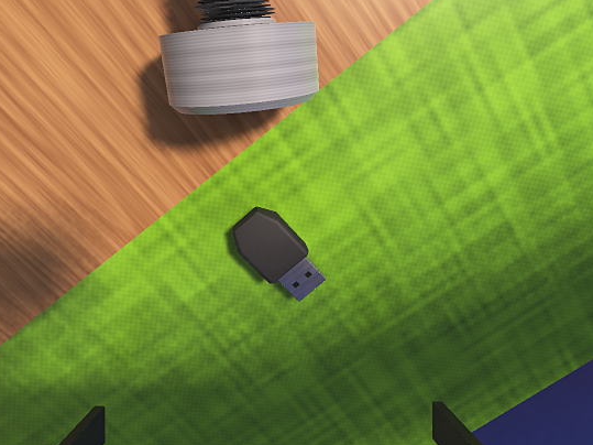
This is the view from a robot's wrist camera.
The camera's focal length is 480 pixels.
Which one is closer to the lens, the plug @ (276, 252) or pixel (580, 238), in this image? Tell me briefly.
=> Between the plug @ (276, 252) and pixel (580, 238), the one closer to the camera is the plug @ (276, 252).
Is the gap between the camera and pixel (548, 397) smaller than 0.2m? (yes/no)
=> No
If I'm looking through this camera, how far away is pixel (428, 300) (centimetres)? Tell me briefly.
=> Pixel (428, 300) lies at roughly 17.4cm from the camera.
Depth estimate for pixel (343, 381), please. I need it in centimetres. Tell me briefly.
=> Looking through the camera, pixel (343, 381) is about 18.0cm away.
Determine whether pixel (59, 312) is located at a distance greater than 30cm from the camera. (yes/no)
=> No
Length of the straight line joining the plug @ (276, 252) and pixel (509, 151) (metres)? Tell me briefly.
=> Taking depth into account, the plug @ (276, 252) and pixel (509, 151) are 0.084m apart.
